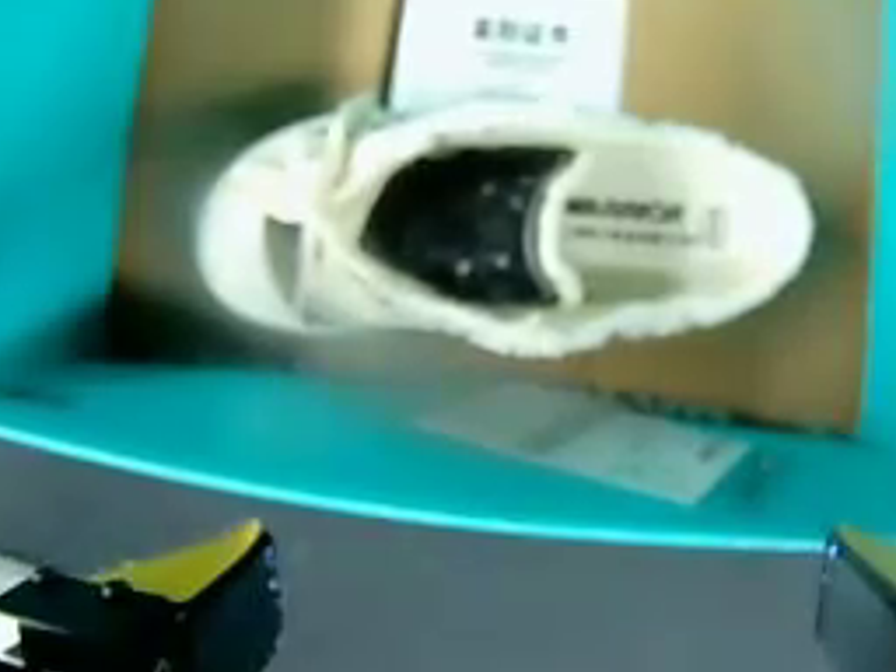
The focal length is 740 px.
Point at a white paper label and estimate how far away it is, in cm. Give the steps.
Location: (477, 33)
Endpoints: (397, 40), (624, 40)
Size in the image = 624 - 397 = 227 px
Physical size ≈ 10.9 cm
Distance from the camera = focal length × physical size / size in the image = 740 × 10.9 / 227 = 35.5 cm
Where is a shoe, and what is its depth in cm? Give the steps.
Location: (509, 225)
Endpoints: (504, 103), (504, 355)
Size in the image = 355 - 103 = 252 px
Physical size ≈ 8.9 cm
Distance from the camera = focal length × physical size / size in the image = 740 × 8.9 / 252 = 26.1 cm
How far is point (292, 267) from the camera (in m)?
0.28
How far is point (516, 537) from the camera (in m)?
0.35
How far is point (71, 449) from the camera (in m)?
0.19
